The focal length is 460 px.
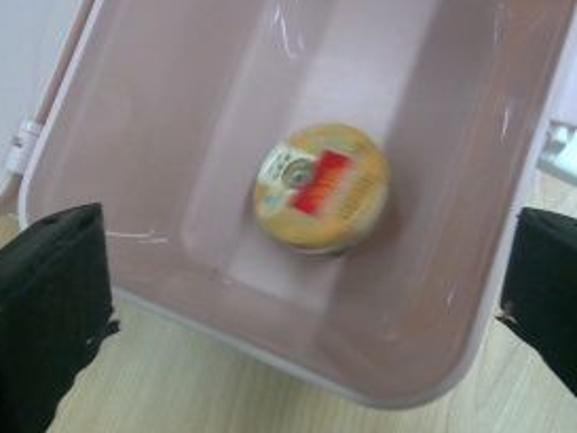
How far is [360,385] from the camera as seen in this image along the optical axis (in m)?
0.138

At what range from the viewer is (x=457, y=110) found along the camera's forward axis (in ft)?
0.852

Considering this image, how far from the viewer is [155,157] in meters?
0.234

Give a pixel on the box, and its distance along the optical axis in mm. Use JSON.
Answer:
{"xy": [134, 96], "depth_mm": 201}

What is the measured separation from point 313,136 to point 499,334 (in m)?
0.143

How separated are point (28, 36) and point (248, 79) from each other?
0.122 m

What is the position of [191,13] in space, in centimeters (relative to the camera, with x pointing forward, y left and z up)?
(22.8, 4.9, 10.2)

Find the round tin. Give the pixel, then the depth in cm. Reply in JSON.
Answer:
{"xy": [322, 189], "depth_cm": 24.2}

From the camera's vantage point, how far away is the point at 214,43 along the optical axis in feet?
0.835

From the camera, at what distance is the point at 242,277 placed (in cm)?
26.9

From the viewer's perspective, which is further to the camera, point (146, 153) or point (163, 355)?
point (163, 355)

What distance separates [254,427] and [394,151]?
17.6 centimetres

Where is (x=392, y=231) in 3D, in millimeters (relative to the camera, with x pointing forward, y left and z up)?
(258, -57, -8)

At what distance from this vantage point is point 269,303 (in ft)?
0.865

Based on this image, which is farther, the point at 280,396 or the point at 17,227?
the point at 17,227

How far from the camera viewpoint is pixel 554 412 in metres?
0.235

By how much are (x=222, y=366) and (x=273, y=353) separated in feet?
0.462

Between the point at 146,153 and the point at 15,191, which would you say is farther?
the point at 146,153

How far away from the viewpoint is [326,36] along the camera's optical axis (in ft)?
0.916
